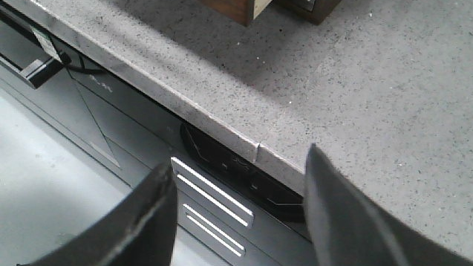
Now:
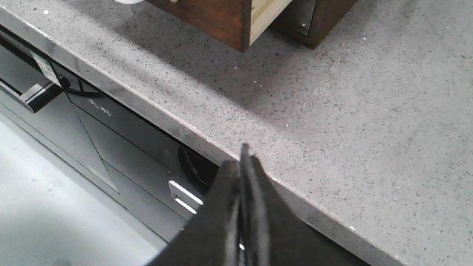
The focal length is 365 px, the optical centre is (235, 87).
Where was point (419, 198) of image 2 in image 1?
[422, 175]
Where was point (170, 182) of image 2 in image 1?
[172, 158]
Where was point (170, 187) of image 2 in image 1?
[172, 164]
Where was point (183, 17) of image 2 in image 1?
out of view
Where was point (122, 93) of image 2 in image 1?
[124, 69]
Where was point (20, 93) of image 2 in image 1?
[20, 69]
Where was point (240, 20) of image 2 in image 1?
out of view
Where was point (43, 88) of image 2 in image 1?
[43, 63]
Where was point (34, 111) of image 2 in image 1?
[35, 87]
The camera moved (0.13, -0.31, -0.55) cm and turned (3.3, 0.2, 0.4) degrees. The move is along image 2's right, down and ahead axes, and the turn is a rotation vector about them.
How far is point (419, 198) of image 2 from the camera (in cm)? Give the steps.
Match in image 1: (422, 175)
Lens distortion: small
With the camera's turn undone = (422, 175) rotated by (-3.3, -0.2, -0.4) degrees = (424, 196)
Disparity in x = 424 - 419 = 5 px, too small to triangulate
Depth ~ 33.1 cm
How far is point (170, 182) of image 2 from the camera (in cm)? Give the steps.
Match in image 1: (172, 158)
Lens distortion: small
With the camera's turn undone = (172, 158) rotated by (-3.3, -0.2, -0.4) degrees = (170, 181)
Disparity in y = 181 - 182 = -1 px, too small to triangulate
Depth ~ 61.4 cm
